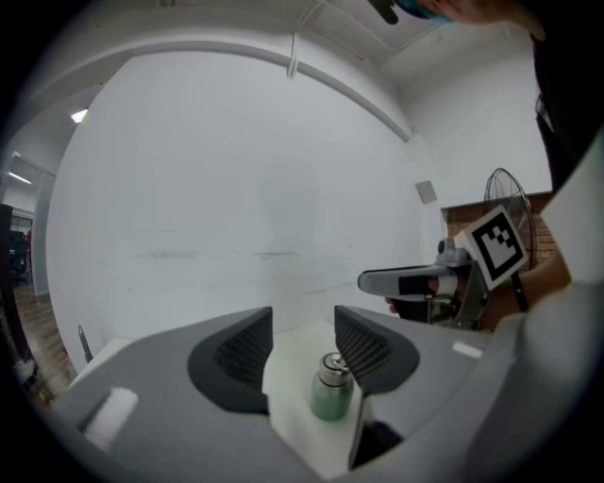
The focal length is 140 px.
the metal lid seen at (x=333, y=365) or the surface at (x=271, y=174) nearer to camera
The metal lid seen at (x=333, y=365)
